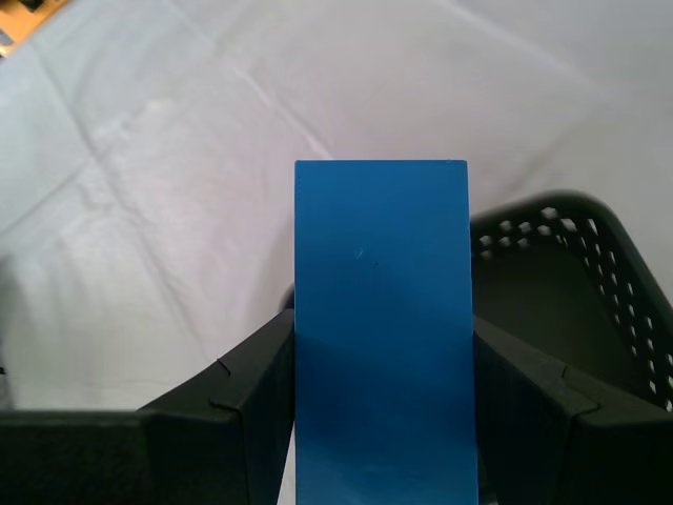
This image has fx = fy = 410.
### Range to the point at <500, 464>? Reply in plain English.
The z-distance from the camera to the point at <500, 464> is 7.9 cm.

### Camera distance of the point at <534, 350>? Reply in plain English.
The distance between the camera and the point at <534, 350> comes out to 8.0 cm.

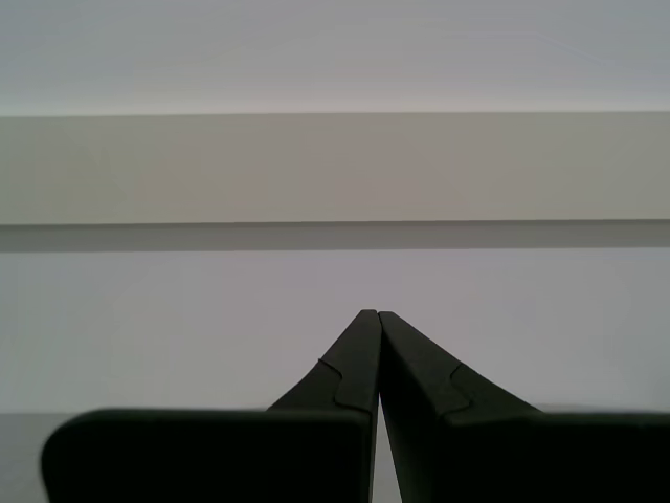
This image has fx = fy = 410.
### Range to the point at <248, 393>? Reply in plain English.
The z-distance from the camera to the point at <248, 393> is 50.8 cm.

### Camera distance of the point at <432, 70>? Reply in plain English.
The distance between the camera and the point at <432, 70> comes out to 38.9 cm.

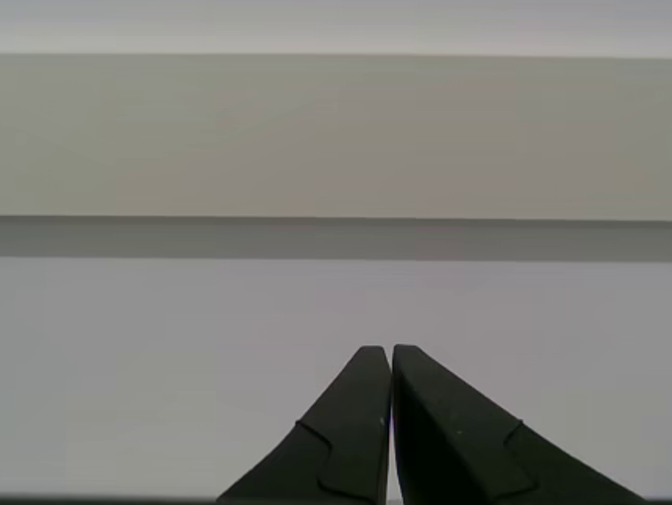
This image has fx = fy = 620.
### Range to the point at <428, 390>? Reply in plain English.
The z-distance from the camera to the point at <428, 390> is 8.4 cm.

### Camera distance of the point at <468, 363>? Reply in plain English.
The distance between the camera and the point at <468, 363> comes out to 48.4 cm.

